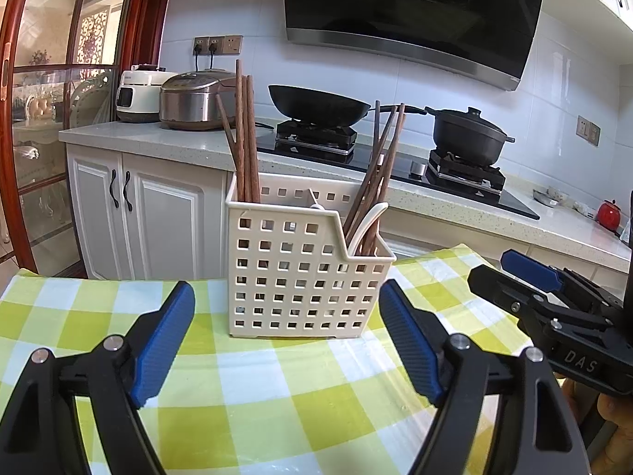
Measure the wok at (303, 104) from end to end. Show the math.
True span ≈ 26.1 cm
Endpoints: (271, 97), (362, 118)
Apparent span = sqrt((362 - 271)^2 + (118 - 97)^2) = 93 px
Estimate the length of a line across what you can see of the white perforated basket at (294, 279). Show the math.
True span ≈ 16.0 cm
Endpoints: (309, 336), (311, 178)
Apparent span = sqrt((311 - 309)^2 + (336 - 178)^2) = 158 px
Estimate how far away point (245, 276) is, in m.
0.232
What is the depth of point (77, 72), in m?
0.927
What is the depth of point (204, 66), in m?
1.173
